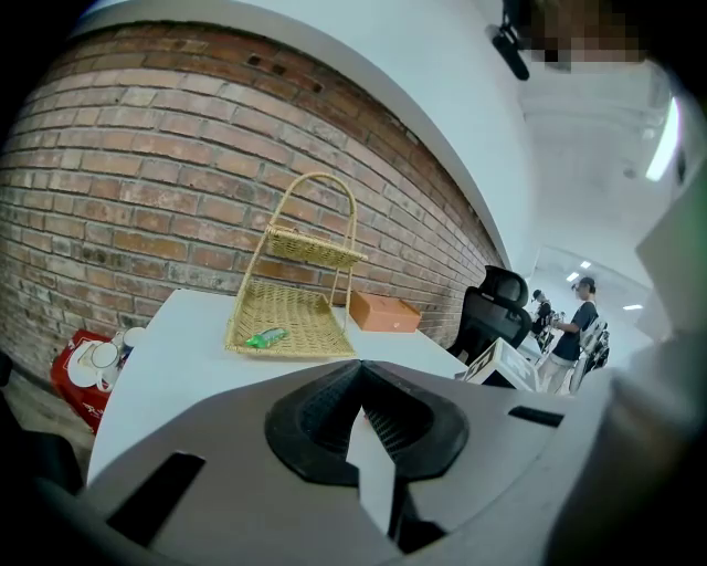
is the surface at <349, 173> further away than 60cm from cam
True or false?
false

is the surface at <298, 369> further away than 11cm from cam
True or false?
true

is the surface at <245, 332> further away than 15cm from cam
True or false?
true

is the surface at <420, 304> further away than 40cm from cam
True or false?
true

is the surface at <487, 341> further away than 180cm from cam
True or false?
false

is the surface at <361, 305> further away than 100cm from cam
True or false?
false

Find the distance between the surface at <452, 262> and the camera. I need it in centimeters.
Approximately 92.5cm.

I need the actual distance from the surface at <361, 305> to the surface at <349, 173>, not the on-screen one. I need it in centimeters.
Just about 40.8cm.

